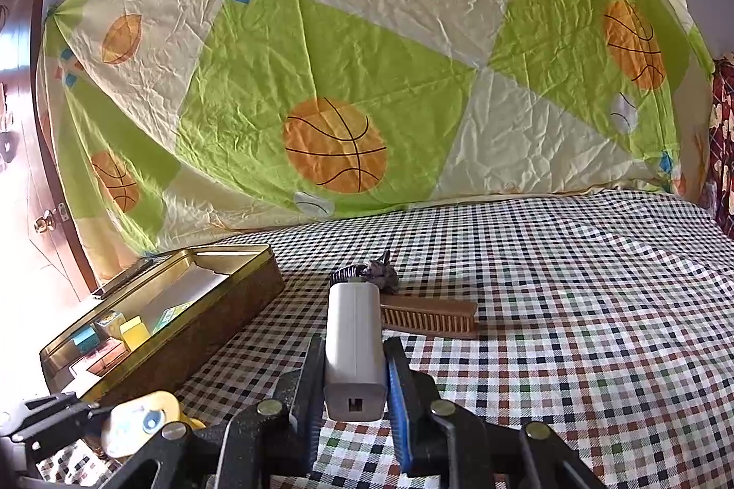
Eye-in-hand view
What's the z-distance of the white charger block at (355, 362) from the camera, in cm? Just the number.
10.2
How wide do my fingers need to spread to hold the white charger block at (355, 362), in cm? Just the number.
2.0
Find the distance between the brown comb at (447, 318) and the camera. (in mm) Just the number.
217
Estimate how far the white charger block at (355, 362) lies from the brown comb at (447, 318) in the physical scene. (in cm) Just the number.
13.3
